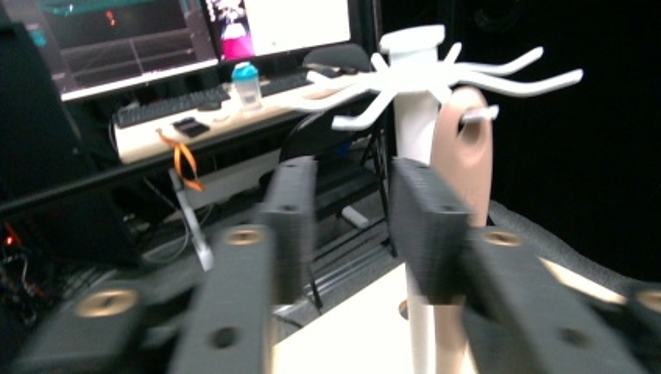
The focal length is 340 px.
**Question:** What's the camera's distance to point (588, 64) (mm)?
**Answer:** 1013 millimetres

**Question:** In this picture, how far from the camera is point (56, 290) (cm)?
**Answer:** 154.0 centimetres

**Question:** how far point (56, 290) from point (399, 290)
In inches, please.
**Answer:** 67.1 inches

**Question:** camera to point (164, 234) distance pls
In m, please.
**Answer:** 1.929 metres

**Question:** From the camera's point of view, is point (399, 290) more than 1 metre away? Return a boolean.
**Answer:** false

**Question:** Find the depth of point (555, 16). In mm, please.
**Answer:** 1033 millimetres

